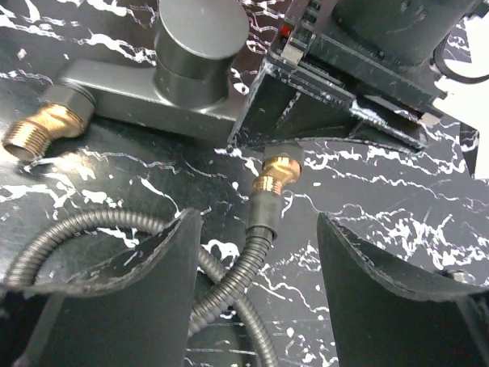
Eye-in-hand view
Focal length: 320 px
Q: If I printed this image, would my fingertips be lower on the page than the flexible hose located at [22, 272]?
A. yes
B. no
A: B
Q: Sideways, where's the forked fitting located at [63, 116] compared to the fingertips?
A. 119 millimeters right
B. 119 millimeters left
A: B
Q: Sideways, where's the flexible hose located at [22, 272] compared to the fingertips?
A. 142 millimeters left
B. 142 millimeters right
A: A
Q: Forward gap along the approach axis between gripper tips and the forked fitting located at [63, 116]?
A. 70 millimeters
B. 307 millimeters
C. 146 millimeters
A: A
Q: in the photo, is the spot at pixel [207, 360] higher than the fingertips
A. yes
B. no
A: B
